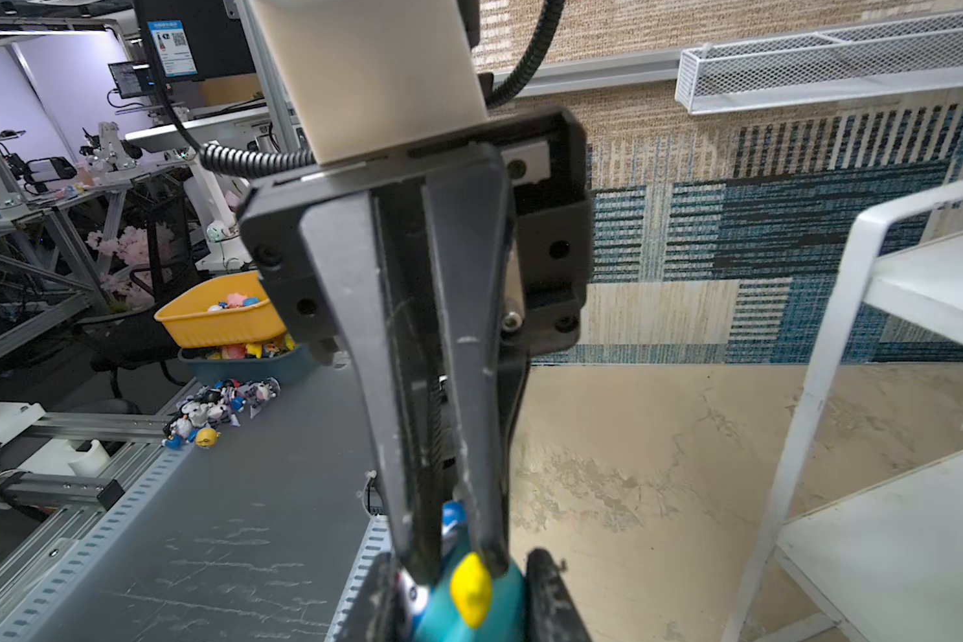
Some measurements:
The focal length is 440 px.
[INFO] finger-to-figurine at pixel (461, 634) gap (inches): 0.6
